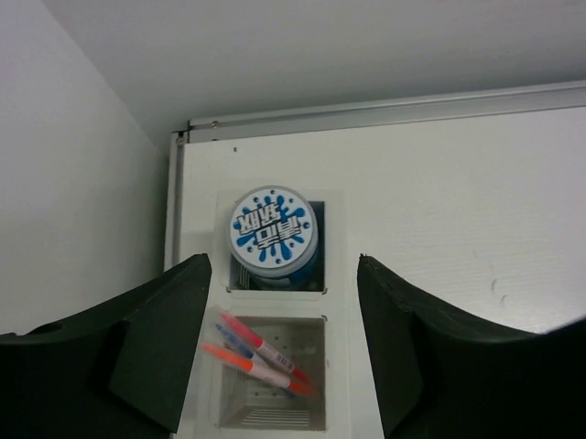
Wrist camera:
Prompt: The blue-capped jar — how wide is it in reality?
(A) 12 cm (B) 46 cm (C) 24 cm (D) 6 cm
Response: (D) 6 cm

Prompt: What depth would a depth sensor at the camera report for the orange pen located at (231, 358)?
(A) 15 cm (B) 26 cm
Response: (B) 26 cm

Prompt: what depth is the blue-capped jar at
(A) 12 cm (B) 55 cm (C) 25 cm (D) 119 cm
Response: (C) 25 cm

